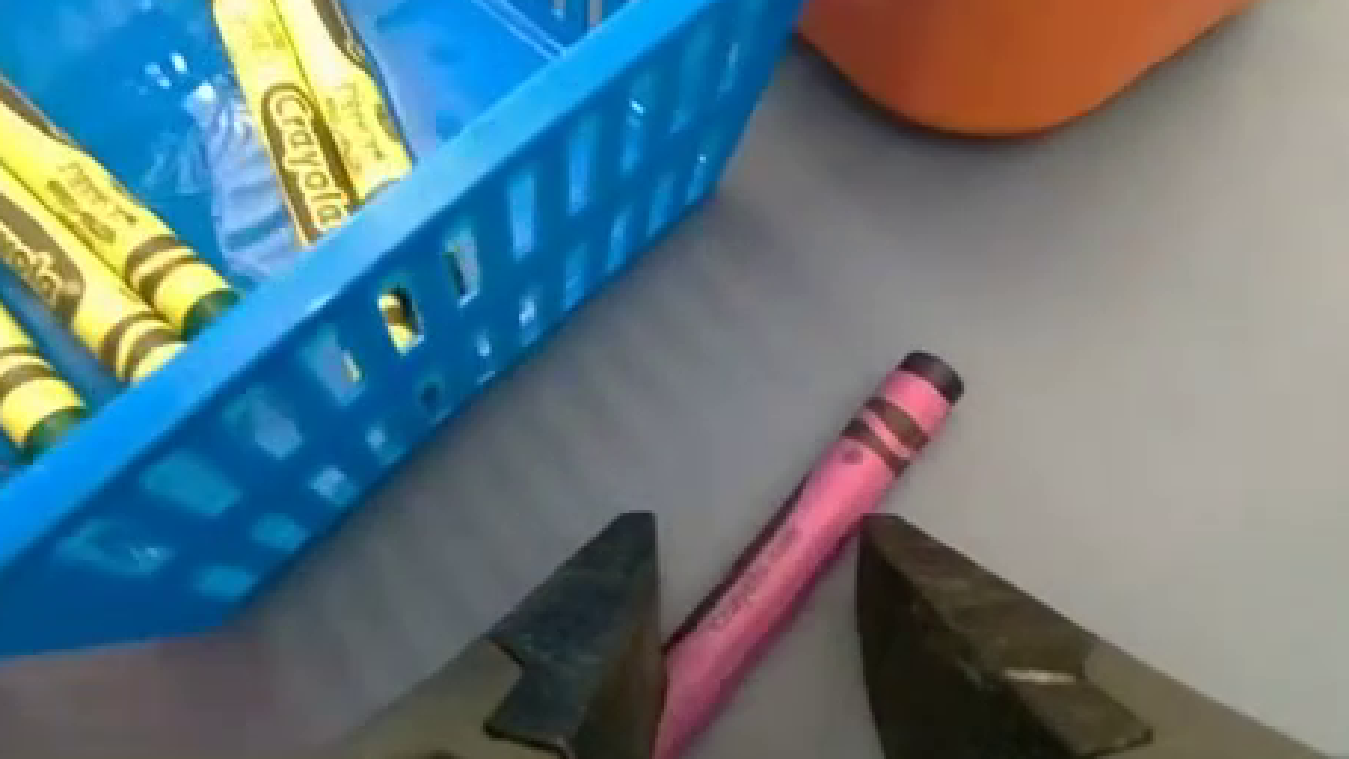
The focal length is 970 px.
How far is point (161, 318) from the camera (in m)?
0.108
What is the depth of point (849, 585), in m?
0.104
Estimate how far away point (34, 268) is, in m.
0.108
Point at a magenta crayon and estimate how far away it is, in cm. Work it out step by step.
Pixel: (807, 514)
Edge pixels: (662, 716), (938, 360)
Span in pixels = sqrt((938 - 662)^2 + (716 - 360)^2) = 450 px
Actual span: about 4.9 cm
Depth = focal length * actual span / span in pixels = 970 * 4.9 / 450 = 10.6 cm
